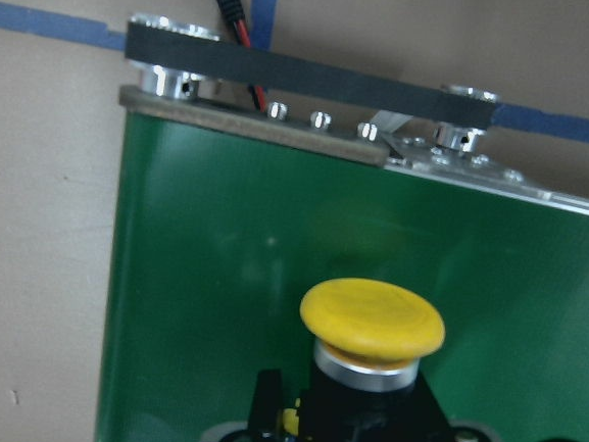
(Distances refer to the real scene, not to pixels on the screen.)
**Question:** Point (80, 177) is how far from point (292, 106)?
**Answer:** 10.2 cm.

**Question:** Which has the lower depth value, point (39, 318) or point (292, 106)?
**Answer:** Point (292, 106).

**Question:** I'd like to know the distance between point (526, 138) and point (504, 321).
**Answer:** 9.1 cm.

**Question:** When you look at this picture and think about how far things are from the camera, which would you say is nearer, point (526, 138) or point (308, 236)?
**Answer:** Point (308, 236).

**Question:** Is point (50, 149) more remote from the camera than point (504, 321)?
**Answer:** Yes.

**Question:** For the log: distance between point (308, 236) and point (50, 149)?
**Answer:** 13.5 cm.

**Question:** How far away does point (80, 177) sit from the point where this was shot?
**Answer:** 21.7 cm.

